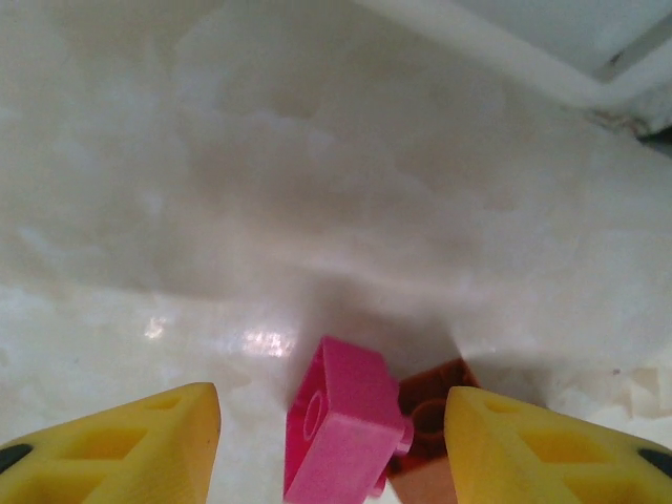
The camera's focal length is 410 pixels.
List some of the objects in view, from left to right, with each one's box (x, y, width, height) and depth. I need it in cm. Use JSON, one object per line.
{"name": "pink toy block", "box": [284, 336, 129, 168], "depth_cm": 9.3}
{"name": "brown toy block", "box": [386, 359, 94, 145], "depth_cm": 10.0}

